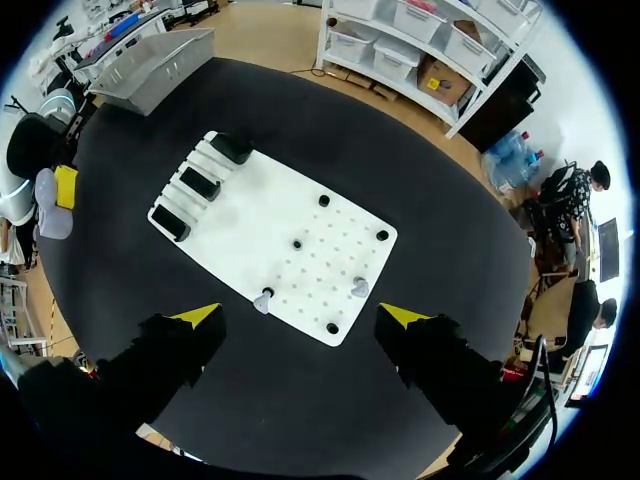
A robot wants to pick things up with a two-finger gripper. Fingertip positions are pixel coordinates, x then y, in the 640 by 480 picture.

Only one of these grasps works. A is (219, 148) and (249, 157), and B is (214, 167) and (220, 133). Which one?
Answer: B

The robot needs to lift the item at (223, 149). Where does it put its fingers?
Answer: [[221, 166], [246, 140]]

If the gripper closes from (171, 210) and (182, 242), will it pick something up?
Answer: No

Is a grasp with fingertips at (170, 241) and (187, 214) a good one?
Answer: Yes

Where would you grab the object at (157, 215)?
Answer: [[167, 240], [185, 211]]

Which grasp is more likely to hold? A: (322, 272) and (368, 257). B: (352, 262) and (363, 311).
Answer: B

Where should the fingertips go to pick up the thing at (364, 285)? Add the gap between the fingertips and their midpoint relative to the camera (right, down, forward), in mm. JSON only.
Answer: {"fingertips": [[347, 275], [367, 299]], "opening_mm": 36, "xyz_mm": [55, 59, 221]}

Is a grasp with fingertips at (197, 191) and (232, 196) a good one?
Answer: No

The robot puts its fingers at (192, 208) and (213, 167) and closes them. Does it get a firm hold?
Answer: Yes

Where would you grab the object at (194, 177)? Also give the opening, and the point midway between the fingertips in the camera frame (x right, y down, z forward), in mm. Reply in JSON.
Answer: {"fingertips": [[195, 202], [215, 174]], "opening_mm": 42, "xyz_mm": [-126, -55, 235]}

